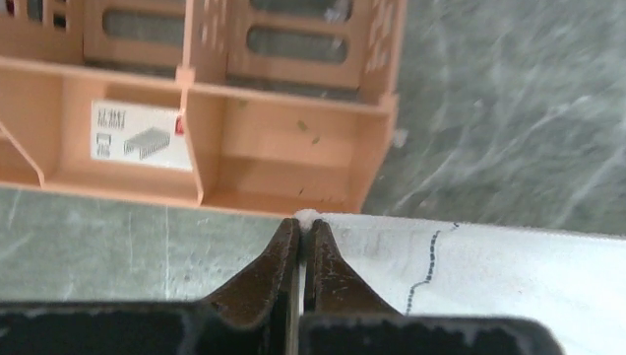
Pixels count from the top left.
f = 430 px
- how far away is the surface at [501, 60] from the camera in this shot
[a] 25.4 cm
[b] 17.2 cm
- [a]
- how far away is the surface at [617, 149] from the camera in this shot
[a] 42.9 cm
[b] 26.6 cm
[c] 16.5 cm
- [b]
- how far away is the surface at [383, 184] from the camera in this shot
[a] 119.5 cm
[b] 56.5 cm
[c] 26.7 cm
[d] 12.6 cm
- [c]
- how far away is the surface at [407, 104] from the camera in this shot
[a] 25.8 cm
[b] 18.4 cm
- [a]
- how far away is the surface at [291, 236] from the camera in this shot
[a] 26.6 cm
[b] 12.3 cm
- [b]
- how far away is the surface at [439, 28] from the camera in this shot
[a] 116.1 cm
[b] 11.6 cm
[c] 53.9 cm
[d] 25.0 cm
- [d]
